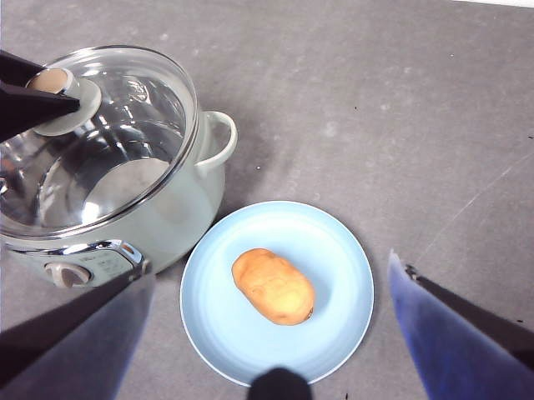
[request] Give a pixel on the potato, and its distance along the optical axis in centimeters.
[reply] (273,286), 35.3 cm
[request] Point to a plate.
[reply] (334,251)
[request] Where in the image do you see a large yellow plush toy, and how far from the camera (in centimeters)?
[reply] No large yellow plush toy visible
